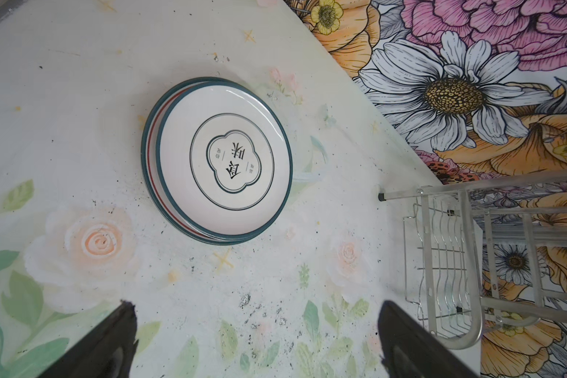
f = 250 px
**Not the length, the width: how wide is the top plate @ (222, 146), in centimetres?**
17.5 cm

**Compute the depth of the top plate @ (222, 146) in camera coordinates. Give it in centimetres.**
30.2 cm

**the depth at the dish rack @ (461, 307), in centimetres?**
63.2 cm

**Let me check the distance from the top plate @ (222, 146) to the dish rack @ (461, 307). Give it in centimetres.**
74.2 cm

